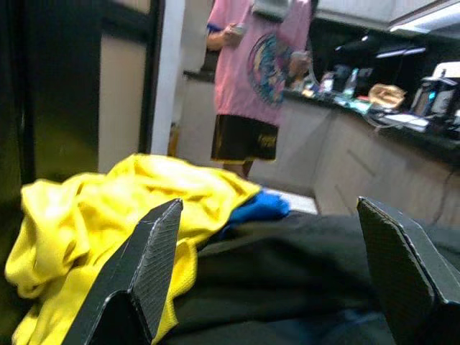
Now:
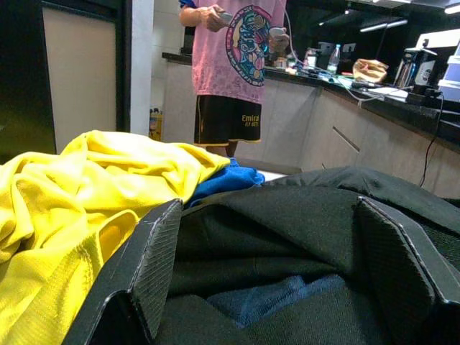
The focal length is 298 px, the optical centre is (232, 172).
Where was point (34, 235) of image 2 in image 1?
[88, 253]
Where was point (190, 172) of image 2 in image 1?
[225, 199]
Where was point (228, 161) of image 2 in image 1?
[258, 189]
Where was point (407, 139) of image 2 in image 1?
[425, 168]
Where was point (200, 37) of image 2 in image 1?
[224, 59]
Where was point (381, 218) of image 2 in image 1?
on the gripper
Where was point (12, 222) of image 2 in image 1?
[74, 240]
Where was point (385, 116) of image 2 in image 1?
[402, 143]
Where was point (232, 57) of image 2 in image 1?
[252, 80]
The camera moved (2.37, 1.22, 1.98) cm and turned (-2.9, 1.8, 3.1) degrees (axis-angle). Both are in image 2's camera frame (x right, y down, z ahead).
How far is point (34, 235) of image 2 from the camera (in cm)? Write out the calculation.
Match in image 1: (88, 253)
Lens distortion: small
With the camera's turn undone = (88, 253) rotated by (2.9, -1.8, -3.1) degrees = (82, 246)
Disparity in x = 82 - 34 = 48 px
Pixels from centre = 82 - 232 = -150 px
Depth = (focal length · move right - pixels from centre · move ahead) / disparity = (298 · 2.37 - (-150) · 1.98) / 48 = (706.26 - (-297)) / 48 = 1003.26 / 48 = 20.9 cm
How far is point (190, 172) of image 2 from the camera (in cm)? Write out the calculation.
Match in image 1: (225, 199)
Lens distortion: small
With the camera's turn undone = (225, 199) rotated by (2.9, -1.8, -3.1) degrees = (217, 184)
Disparity in x = 217 - 190 = 27 px
Pixels from centre = 217 - 232 = -15 px
Depth = (focal length · move right - pixels from centre · move ahead) / disparity = (298 · 2.37 - (-15) · 1.98) / 27 = (706.26 - (-29.7)) / 27 = 735.96 / 27 = 27.3 cm
